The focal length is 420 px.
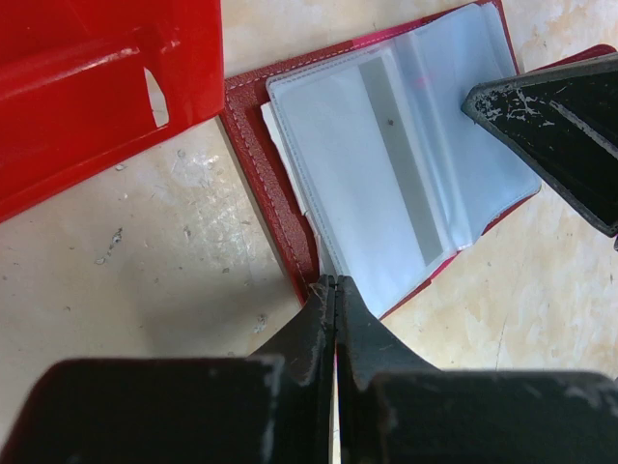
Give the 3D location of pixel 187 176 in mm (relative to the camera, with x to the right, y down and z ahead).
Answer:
(-36, -17, 128)

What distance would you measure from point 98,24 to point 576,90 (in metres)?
0.155

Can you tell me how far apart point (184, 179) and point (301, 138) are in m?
0.043

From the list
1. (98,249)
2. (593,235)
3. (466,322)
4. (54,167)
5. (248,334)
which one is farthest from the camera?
(593,235)

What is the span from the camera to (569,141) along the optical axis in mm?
153

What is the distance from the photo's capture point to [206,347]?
0.134 meters

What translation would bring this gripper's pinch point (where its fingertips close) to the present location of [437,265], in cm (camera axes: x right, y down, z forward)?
(4.9, -0.4, 3.7)

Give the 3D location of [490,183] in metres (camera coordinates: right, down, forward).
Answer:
(0.090, -0.024, 0.201)

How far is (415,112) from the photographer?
17.4 centimetres

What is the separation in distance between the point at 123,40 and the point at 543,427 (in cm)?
8.4

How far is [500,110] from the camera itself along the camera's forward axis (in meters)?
0.168

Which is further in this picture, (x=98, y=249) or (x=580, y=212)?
(x=580, y=212)

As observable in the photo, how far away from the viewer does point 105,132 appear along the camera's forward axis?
0.084 meters

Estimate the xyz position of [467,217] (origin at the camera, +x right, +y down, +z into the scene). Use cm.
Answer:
(7.5, -0.7, 19.1)

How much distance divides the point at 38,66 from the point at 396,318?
15.0 centimetres

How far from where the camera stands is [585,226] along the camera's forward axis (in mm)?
270

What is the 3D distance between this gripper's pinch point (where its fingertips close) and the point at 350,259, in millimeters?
15

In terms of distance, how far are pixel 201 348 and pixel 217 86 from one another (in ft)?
0.265

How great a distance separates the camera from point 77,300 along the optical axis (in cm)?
11.5

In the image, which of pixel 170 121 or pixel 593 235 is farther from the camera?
pixel 593 235

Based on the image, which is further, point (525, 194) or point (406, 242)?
point (525, 194)

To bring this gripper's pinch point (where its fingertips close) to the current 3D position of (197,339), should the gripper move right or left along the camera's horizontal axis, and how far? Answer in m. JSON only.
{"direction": "left", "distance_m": 0.045}

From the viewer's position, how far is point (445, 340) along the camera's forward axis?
7.78 inches

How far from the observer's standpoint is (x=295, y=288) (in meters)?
0.150

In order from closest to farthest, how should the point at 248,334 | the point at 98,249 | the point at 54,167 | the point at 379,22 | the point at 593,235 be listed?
the point at 54,167 → the point at 98,249 → the point at 248,334 → the point at 379,22 → the point at 593,235

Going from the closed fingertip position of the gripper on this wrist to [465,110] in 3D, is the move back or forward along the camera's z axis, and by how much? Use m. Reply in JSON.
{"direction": "forward", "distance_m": 0.032}

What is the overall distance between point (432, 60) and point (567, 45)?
5.18 inches
